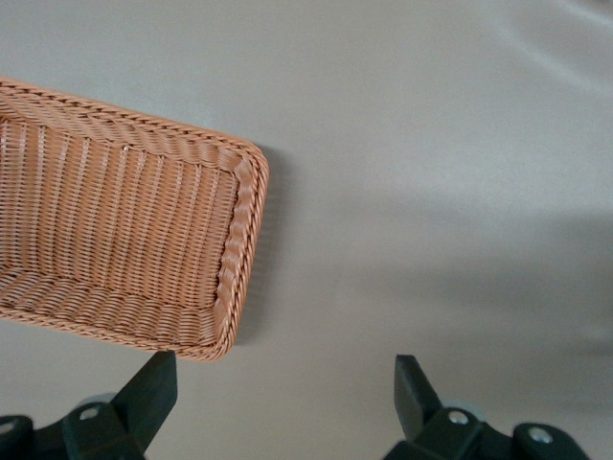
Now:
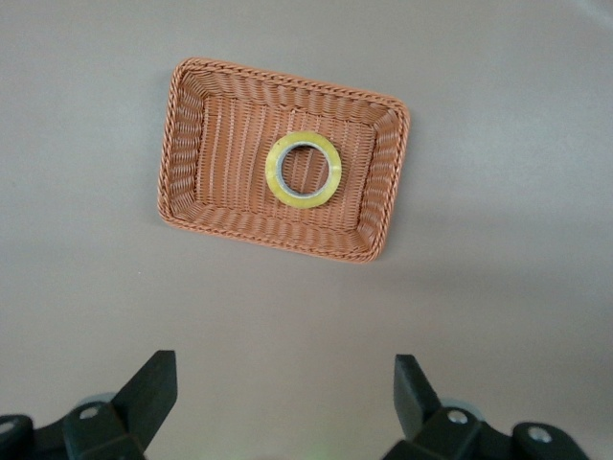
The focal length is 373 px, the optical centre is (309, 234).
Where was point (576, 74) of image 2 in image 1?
[498, 120]
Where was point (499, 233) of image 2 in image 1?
[401, 316]
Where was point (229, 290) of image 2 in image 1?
[44, 379]
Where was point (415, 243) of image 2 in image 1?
[292, 326]
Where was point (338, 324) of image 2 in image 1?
[192, 425]
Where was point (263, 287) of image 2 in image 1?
[91, 375]
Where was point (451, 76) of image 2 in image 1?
[339, 112]
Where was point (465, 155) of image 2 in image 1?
[358, 216]
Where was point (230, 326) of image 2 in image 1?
hidden
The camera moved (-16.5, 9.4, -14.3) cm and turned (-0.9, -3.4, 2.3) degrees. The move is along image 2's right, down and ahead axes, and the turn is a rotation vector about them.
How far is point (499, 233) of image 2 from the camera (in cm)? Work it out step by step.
Match in image 1: (401, 316)
Lens distortion: small
With the camera's turn undone = (401, 316) rotated by (0.9, 3.4, -2.3) degrees = (428, 307)
Parallax in y = 307 - 233 = 74 px
Pixels from centre = 307 - 234 = 73 px
Depth = (focal length * move down - pixels from centre * move ahead) / parallax = (373 * 9.4 - 73 * (-14.3)) / 74 = (3506.2 - (-1043.9)) / 74 = 4550.1 / 74 = 61.5 cm
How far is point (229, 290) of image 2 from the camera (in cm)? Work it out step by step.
Match in image 1: (44, 379)
Lens distortion: small
With the camera's turn undone = (44, 379) rotated by (0.9, 3.4, -2.3) degrees = (83, 377)
Parallax in x = 83 - 229 = -146 px
Pixels from centre = 83 - 309 = -226 px
Depth = (focal length * move right - pixels from centre * move ahead) / parallax = (373 * (-16.5) - (-226) * (-14.3)) / (-146) = (-6154.5 - 3231.8) / (-146) = -9386.3 / (-146) = 64.3 cm
